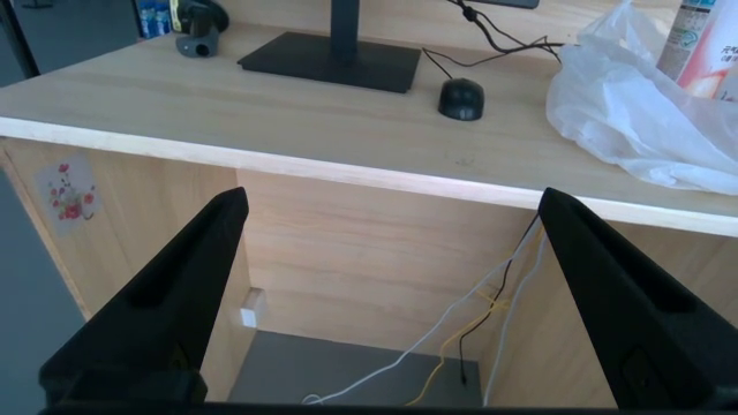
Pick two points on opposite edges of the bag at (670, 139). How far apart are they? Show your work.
True size ≈ 22.1 cm
Edges: (571, 45), (729, 195)
Apparent size = √((729 − 571)² + (195 − 45)²) = 218 px
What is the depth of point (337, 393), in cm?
107.3
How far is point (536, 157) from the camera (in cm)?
35.2
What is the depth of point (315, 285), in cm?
106.1
